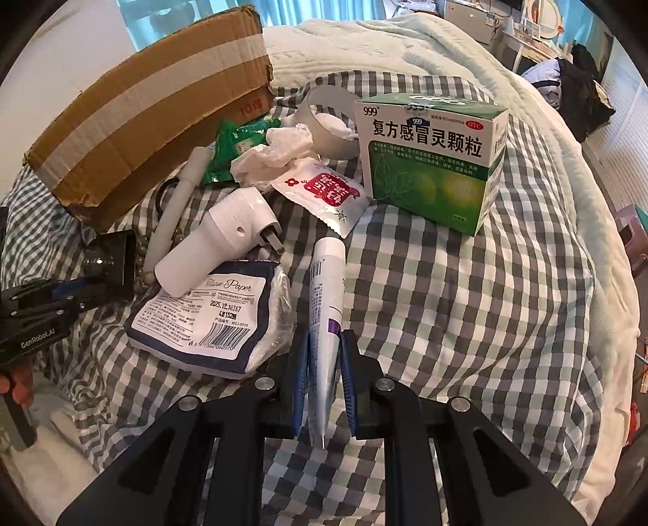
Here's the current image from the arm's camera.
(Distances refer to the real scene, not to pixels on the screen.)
Query: How far is it from pixel column 480, row 387 over to pixel column 276, row 107? Roughly is fine.
Result: about 15 inches
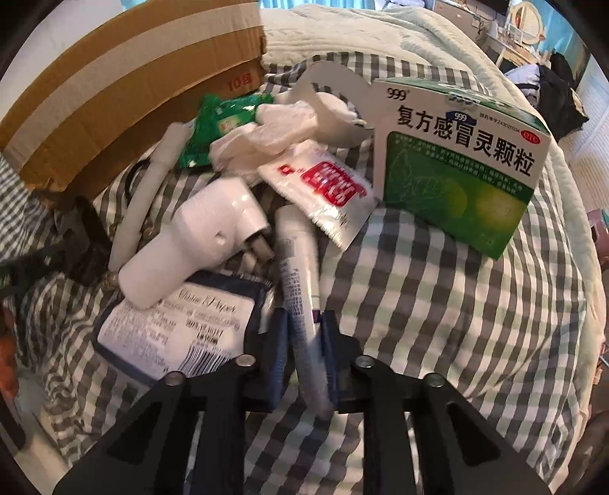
Query: How far is it from pixel column 293, row 255 over to pixel column 289, row 394? Roughly is fine.
Result: about 3 inches
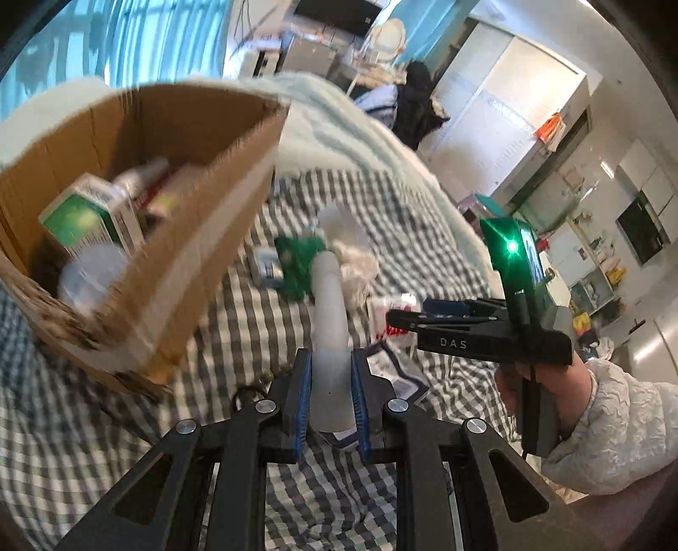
Query: How far is it from pixel column 258, row 240 over to pixel column 232, row 413? Roughly is fine.
Result: about 8 inches
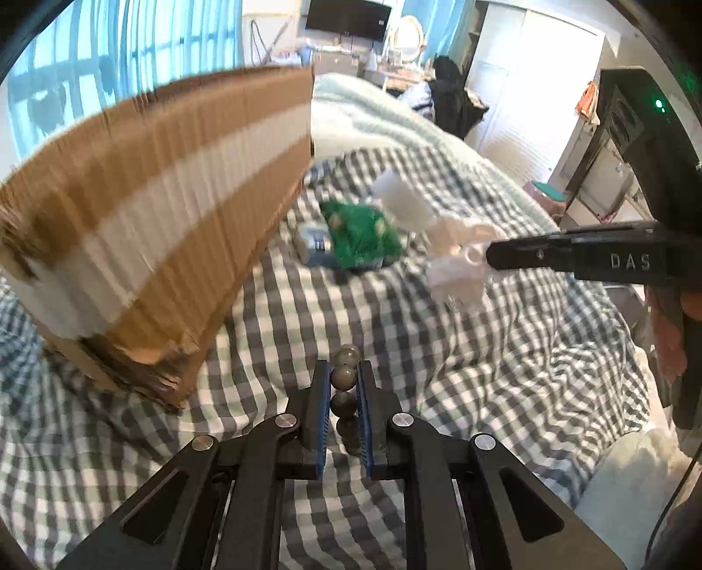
Query: How far is it from pixel column 256, row 324 over to pixel column 191, row 104? Roughly is fine.
Result: about 5 inches
